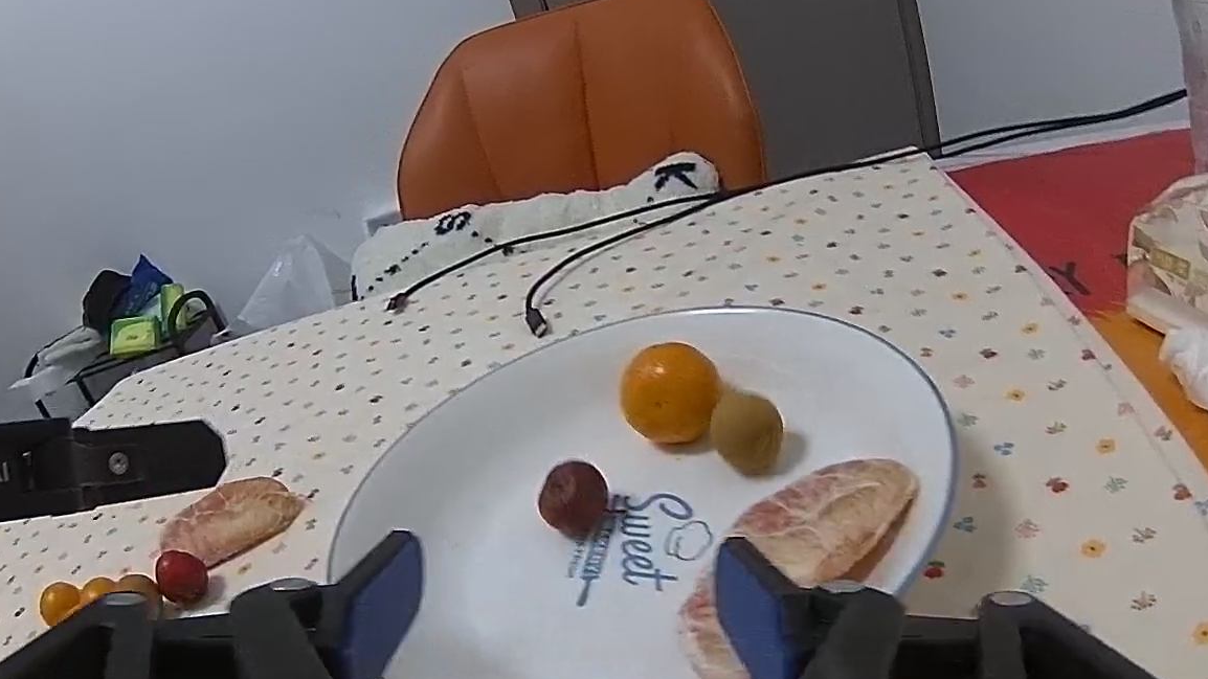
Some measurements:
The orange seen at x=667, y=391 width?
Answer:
0.038 meters
